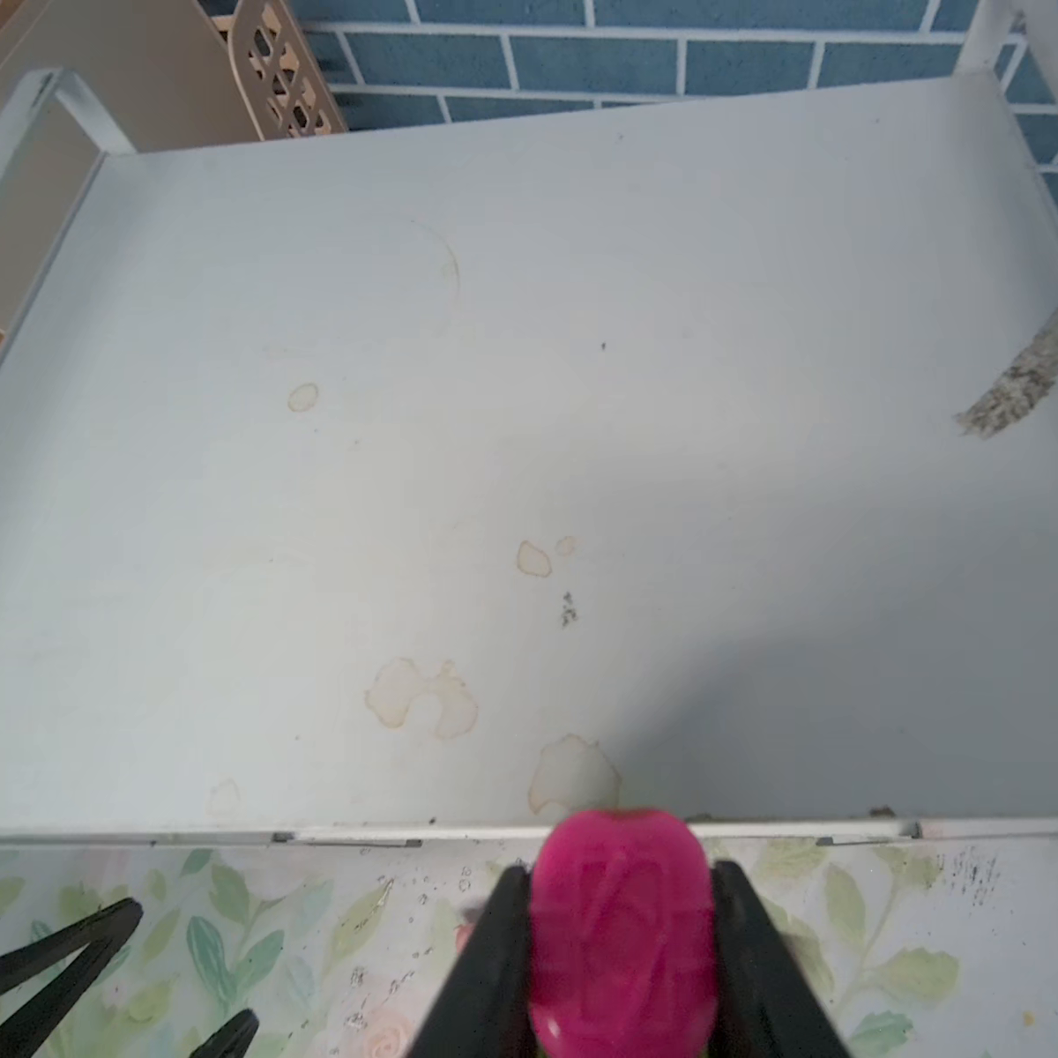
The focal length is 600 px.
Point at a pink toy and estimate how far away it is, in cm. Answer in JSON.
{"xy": [624, 905], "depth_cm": 7.6}
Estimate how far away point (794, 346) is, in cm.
15.6
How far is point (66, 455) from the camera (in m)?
0.16
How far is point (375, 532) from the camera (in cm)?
14.7
